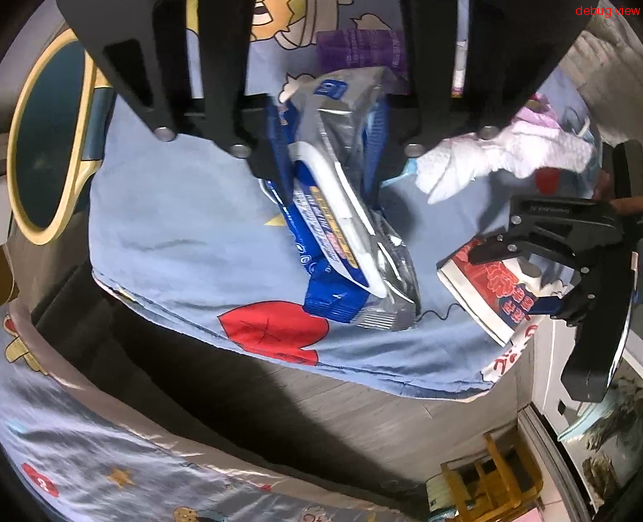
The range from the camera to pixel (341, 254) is 13.7 centimetres.
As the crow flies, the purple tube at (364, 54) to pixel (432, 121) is 10.3 centimetres.
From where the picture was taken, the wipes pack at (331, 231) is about 12.5 centimetres away.
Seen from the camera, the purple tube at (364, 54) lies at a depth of 11.6 centimetres.
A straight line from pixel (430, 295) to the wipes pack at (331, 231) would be 12.6 centimetres long.
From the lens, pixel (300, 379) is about 54.5 centimetres away.
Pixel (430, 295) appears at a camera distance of 20.3 centimetres.
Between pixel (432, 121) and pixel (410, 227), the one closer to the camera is pixel (432, 121).
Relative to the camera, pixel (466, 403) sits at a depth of 61.7 centimetres.
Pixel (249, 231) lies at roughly 18.2 centimetres from the camera.
